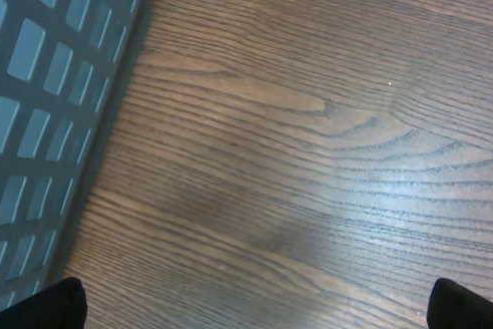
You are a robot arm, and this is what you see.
- Estimate how far the grey basket @ 33,56 sits to the left or right of the gripper tips.
A) right: 10cm
B) left: 10cm
- B)
- How far forward is the grey basket @ 33,56, measured from the fingertips along where the gripper points?
A) 4cm
B) 9cm
- B)
- For the grey basket @ 33,56, give the up-or-down offset from the gripper's boresight in the wrist image.
A) up: 6cm
B) down: 6cm
- A)
